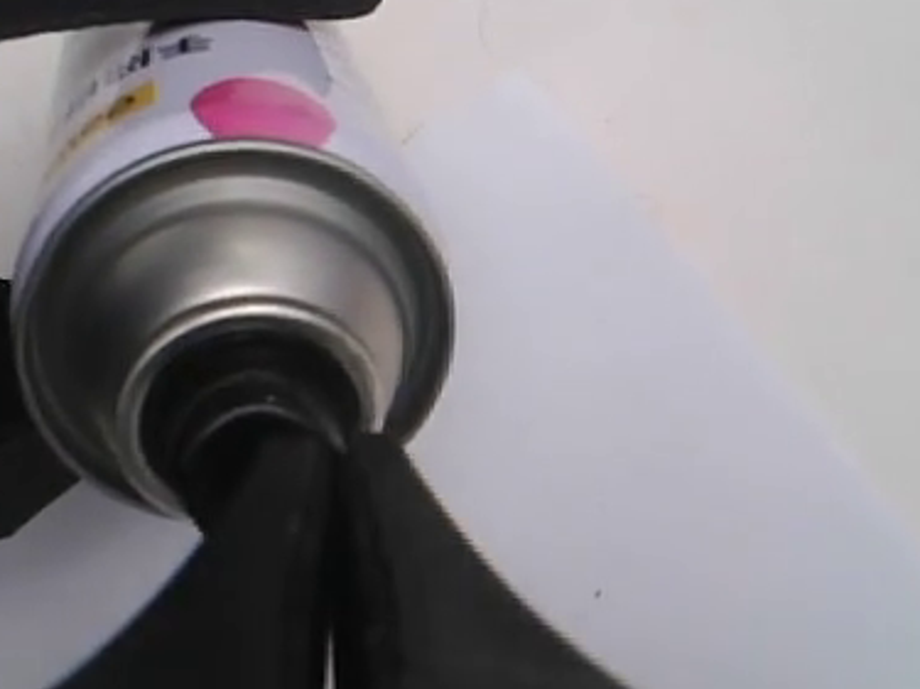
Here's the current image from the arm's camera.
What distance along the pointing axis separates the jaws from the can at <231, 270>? I'd say 3.1 cm.
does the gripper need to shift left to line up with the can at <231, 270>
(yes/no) Yes.
